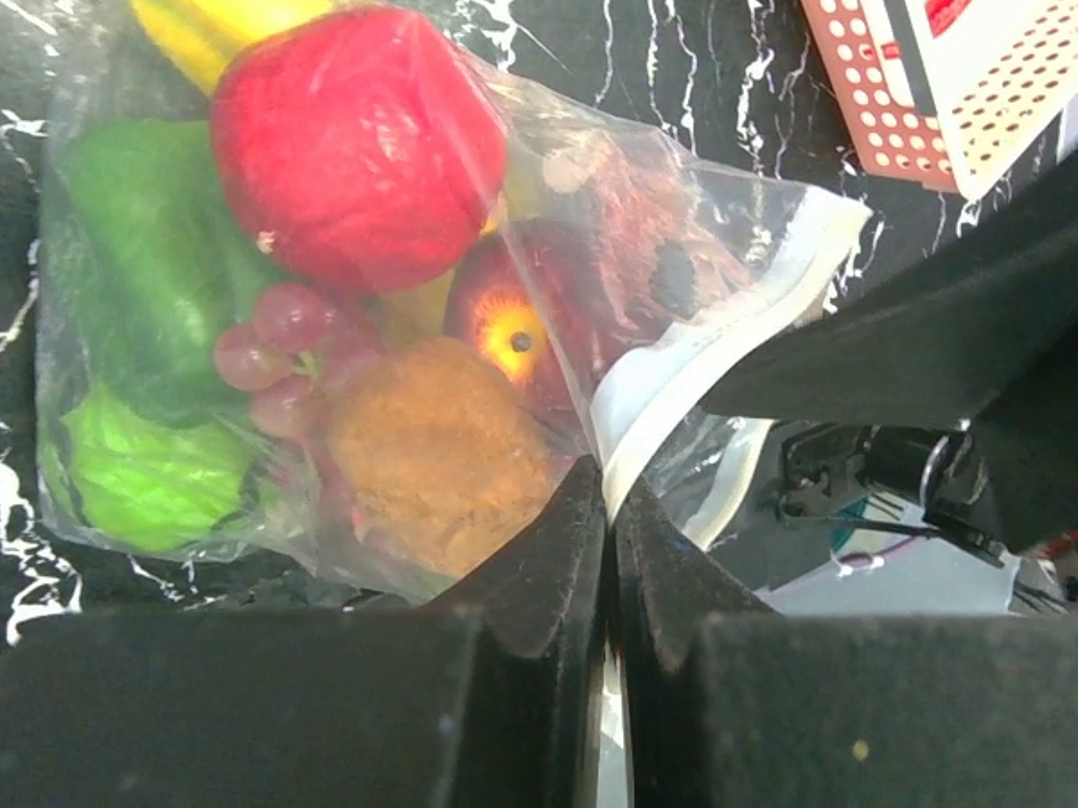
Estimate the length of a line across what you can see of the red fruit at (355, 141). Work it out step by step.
Actual size ~ 6.5 cm
Edges: (307, 25), (414, 284)
Size in the image = sqrt((414 - 307)**2 + (284 - 25)**2) = 280 px
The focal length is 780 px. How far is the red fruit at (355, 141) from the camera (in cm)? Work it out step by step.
Depth = focal length * actual size / size in the image = 780 * 6.5 / 280 = 18.1 cm
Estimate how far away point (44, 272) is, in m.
0.269
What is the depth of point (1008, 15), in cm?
54.0
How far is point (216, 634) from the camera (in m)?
0.033
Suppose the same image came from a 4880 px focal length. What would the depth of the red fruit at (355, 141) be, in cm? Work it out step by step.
Depth = focal length * actual size / size in the image = 4880 * 6.5 / 280 = 113.3 cm
